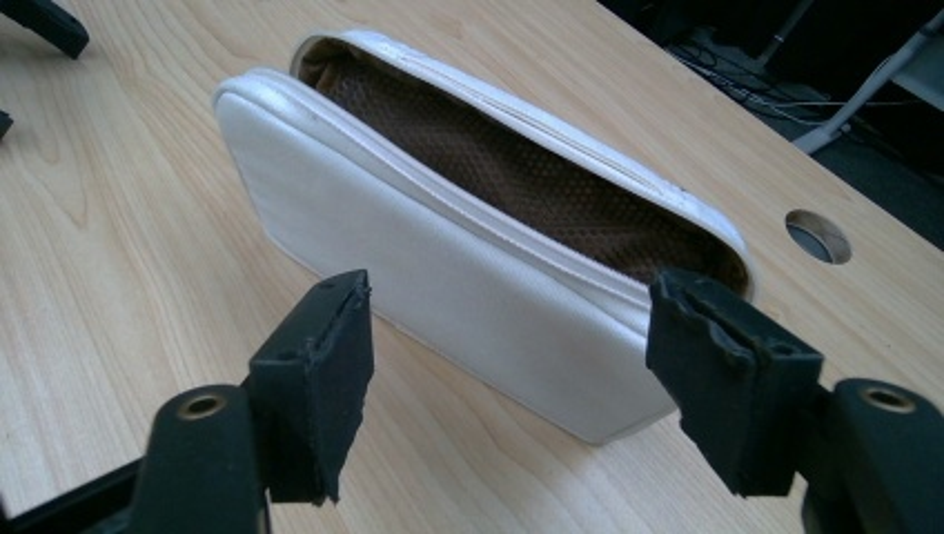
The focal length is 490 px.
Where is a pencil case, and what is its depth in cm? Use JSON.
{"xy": [421, 181], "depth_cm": 15.0}
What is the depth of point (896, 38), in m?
1.785
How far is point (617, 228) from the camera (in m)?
0.199
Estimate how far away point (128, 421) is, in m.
0.192
